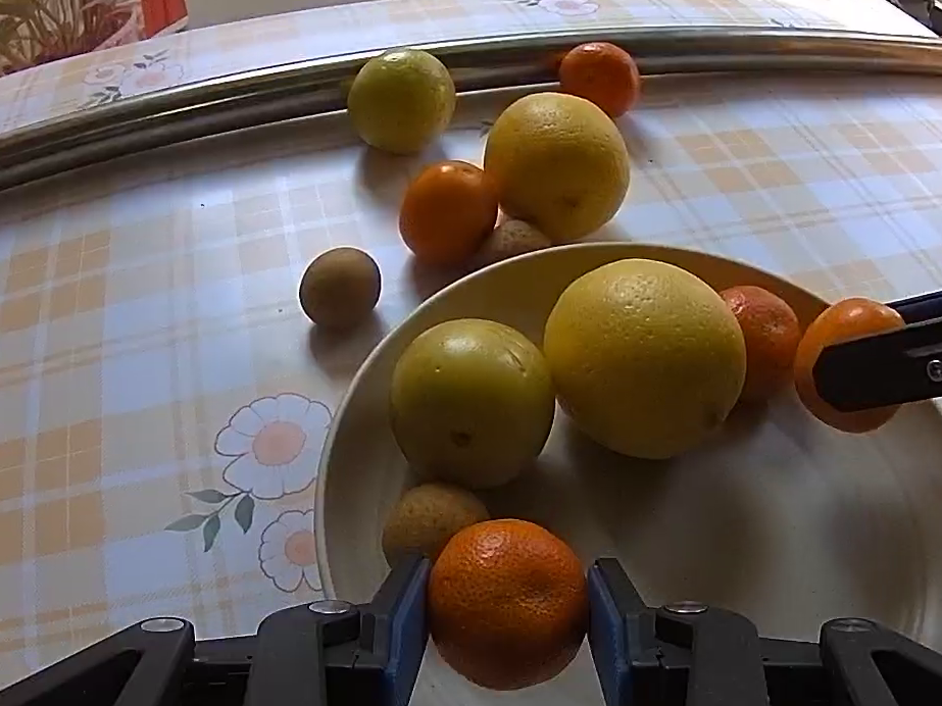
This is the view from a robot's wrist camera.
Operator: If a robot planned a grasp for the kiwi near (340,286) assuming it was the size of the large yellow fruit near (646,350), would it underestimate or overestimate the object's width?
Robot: overestimate
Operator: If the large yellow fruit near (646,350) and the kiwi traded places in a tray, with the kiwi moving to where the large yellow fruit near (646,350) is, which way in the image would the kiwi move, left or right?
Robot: right
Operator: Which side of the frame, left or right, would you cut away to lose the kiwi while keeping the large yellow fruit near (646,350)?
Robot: left
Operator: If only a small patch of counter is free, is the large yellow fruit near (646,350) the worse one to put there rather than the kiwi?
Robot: yes
